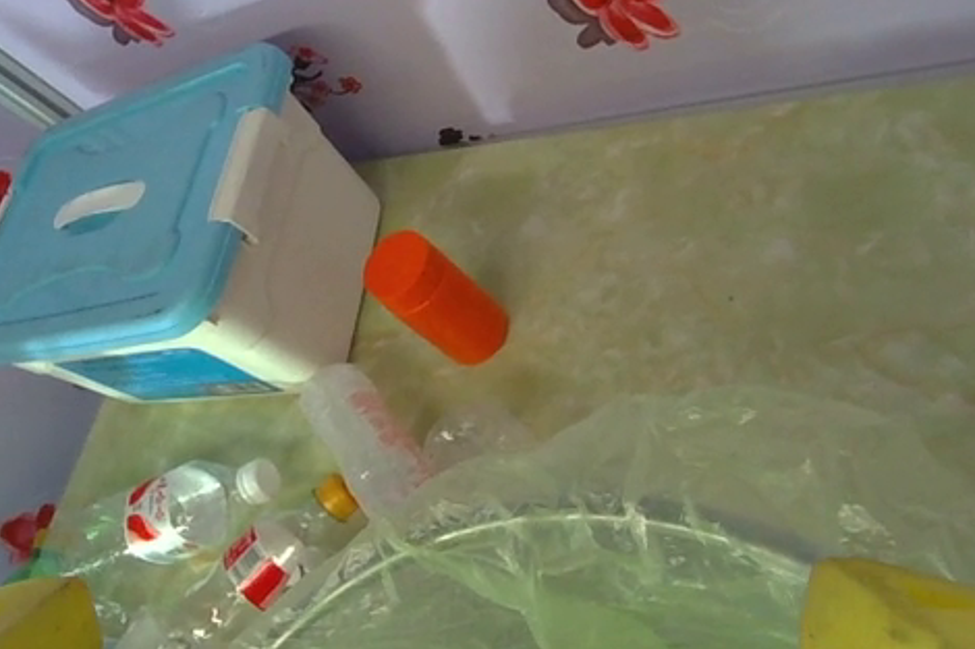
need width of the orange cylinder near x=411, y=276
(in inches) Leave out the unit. 2.0
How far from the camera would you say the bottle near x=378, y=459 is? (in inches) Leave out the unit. 21.0
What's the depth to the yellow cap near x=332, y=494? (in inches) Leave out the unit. 21.8
